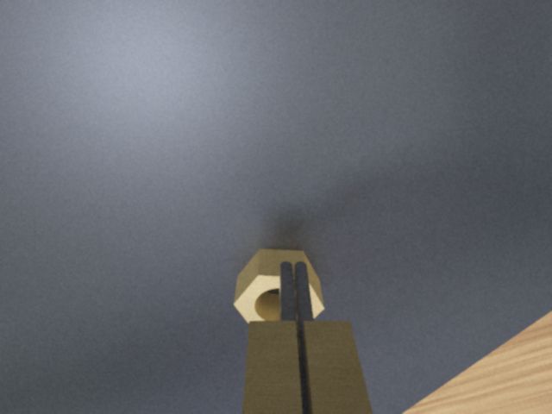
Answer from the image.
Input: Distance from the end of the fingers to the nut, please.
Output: ~12 millimeters
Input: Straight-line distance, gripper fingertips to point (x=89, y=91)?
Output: ~113 millimeters
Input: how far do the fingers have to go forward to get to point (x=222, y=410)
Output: ~24 millimeters
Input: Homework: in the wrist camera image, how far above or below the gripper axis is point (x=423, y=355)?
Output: down by 89 millimeters
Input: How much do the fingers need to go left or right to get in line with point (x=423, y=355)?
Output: right by 87 millimeters
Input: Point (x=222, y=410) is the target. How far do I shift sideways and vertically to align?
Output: left by 47 millimeters; down by 151 millimeters
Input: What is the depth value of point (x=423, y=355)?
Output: ~221 millimeters
